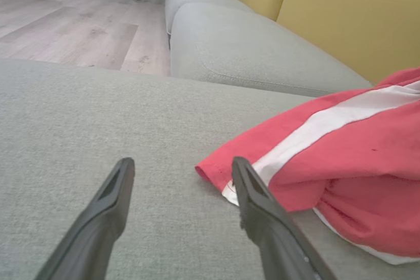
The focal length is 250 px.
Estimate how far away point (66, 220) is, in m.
0.170
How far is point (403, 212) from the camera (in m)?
0.180
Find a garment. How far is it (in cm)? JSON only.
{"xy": [364, 154], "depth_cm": 18.5}
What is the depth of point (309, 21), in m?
1.161
